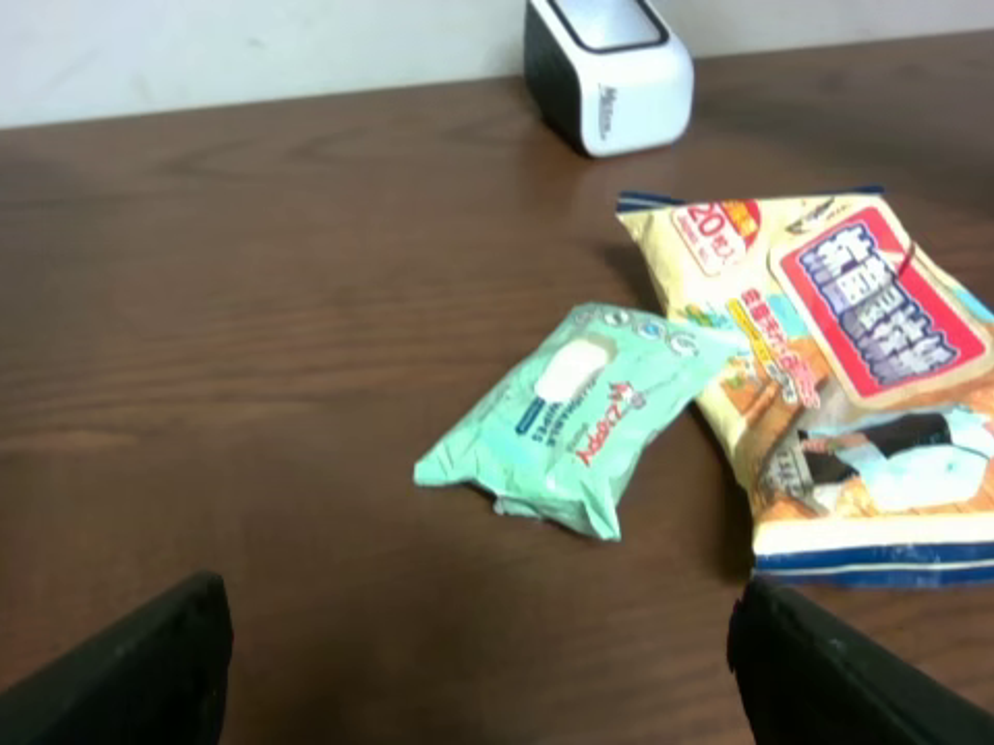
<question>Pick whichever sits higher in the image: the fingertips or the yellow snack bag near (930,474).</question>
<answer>The yellow snack bag near (930,474) is higher in the image.</answer>
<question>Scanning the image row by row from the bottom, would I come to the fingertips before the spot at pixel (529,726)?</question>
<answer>No.</answer>
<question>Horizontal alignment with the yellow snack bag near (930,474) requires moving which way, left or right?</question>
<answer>Right, as far as I can tell.</answer>
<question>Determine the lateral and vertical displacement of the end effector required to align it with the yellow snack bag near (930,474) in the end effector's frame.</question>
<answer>It's 14.2 centimeters right and 4.7 centimeters down.</answer>
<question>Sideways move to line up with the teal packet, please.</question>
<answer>That's 2.6 centimeters right.</answer>
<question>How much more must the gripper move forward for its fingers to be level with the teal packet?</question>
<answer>Around 13.9 centimeters to go.</answer>
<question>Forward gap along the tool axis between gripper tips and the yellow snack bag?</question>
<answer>Roughly 10.3 centimeters.</answer>
